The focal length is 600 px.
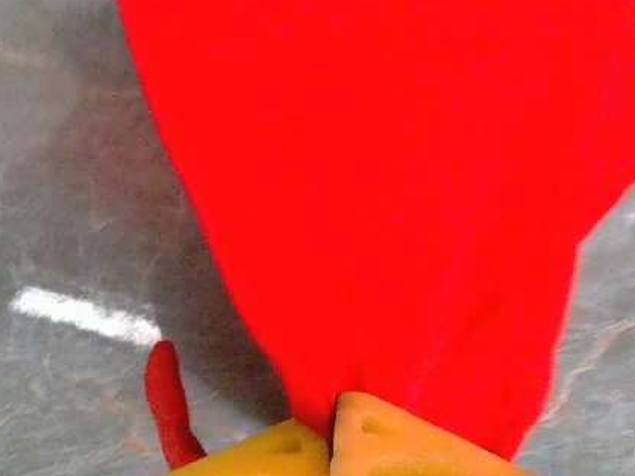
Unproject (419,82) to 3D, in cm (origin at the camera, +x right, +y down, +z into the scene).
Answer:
(2.6, -4.0, 15.2)

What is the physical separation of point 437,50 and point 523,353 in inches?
3.88

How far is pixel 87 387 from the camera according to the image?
16.4 centimetres

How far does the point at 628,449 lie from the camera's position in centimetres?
23.3

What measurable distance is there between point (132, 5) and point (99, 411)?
10.8cm

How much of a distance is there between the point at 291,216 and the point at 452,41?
0.201ft

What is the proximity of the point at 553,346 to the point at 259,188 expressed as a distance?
0.12 metres

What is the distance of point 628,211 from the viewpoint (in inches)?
7.84

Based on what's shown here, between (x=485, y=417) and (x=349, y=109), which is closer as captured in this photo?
(x=349, y=109)

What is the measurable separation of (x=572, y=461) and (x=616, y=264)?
7.8 cm

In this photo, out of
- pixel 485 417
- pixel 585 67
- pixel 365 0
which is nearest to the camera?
pixel 365 0

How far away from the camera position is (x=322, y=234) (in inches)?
6.02

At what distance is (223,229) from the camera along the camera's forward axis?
6.04 inches

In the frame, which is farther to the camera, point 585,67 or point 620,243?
point 620,243

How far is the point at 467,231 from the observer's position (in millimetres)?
167

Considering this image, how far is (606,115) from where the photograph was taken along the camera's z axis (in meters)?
0.17

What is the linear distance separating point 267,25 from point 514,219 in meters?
0.09

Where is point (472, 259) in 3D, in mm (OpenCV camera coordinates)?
(44, 6, 170)

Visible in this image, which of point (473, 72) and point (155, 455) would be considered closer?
point (473, 72)

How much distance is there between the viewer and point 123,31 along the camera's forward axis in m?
0.14

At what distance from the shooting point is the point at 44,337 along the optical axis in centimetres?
15.7

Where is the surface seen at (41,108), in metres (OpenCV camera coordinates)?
(-0.065, -0.031, 0.140)

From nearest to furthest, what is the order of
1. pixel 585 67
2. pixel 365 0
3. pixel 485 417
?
pixel 365 0
pixel 585 67
pixel 485 417
